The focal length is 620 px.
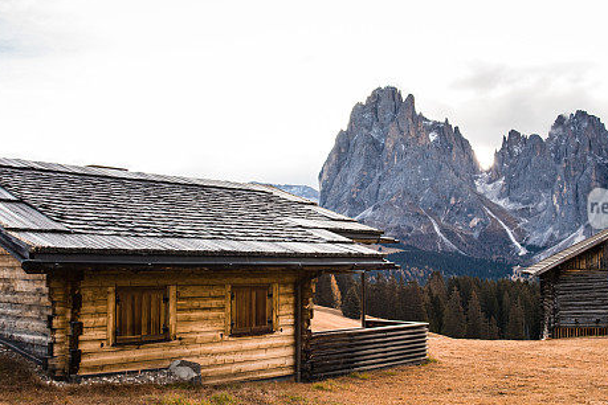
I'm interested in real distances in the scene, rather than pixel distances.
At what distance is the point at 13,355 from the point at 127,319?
2.59 meters

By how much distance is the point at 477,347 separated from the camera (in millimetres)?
26603

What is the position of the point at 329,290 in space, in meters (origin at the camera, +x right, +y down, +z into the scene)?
(3.00, 10.24, 71.39)

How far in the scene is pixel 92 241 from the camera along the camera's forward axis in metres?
12.5

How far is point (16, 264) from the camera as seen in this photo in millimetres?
13638

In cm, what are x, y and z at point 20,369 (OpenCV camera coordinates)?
(-568, 339, 1291)

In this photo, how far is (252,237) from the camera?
52.5ft

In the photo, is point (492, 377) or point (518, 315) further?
point (518, 315)

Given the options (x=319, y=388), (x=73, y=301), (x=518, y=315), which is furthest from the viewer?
(x=518, y=315)

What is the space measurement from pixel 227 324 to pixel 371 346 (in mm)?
5072

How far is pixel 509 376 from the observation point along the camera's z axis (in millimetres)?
17422

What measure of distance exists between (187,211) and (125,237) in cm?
392

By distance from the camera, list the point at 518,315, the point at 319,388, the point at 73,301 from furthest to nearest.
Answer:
1. the point at 518,315
2. the point at 319,388
3. the point at 73,301

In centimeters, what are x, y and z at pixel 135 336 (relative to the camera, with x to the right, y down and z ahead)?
(-352, 285, 1335)

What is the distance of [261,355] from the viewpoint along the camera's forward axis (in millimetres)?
15387

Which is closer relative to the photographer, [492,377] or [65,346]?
[65,346]

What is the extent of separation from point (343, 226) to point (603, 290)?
63.3ft

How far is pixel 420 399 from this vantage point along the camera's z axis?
14.0 m

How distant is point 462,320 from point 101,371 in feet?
184

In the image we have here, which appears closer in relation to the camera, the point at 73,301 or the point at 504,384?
the point at 73,301

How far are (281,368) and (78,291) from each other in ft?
18.3

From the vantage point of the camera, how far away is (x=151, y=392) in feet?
41.1

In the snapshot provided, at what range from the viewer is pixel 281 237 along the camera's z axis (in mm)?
16727
